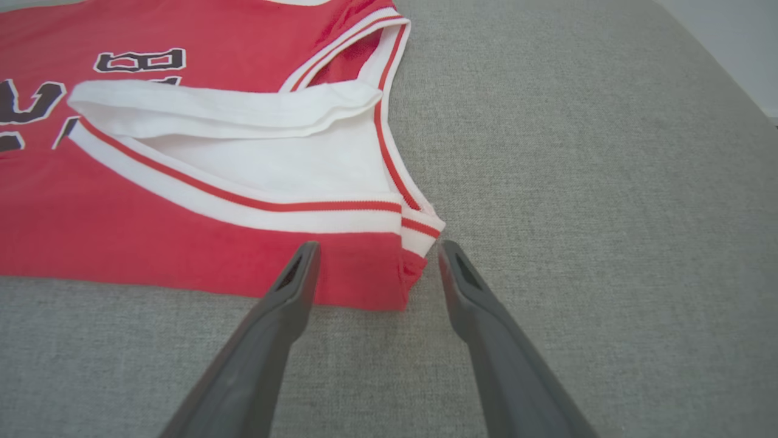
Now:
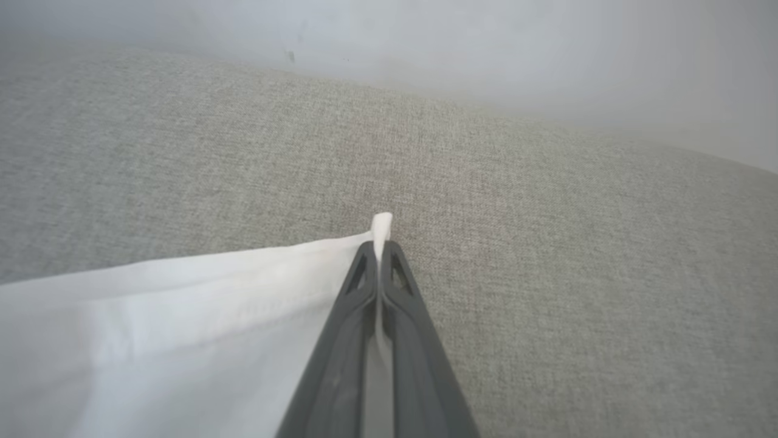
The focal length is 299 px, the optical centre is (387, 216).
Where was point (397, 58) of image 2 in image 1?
out of view
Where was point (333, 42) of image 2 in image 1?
out of view
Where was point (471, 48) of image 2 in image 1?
out of view
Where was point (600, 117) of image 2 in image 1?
out of view
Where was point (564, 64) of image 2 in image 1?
out of view
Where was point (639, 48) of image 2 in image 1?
out of view
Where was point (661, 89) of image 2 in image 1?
out of view
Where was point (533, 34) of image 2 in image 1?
out of view
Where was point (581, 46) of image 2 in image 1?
out of view
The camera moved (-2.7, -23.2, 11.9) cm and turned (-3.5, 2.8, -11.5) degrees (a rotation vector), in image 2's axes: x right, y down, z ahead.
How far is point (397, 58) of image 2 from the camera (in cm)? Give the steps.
In image 1: out of view, so can't triangulate
Depth ~ 24.4 cm
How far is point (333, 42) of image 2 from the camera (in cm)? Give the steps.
In image 1: out of view, so can't triangulate
Depth ~ 24.0 cm
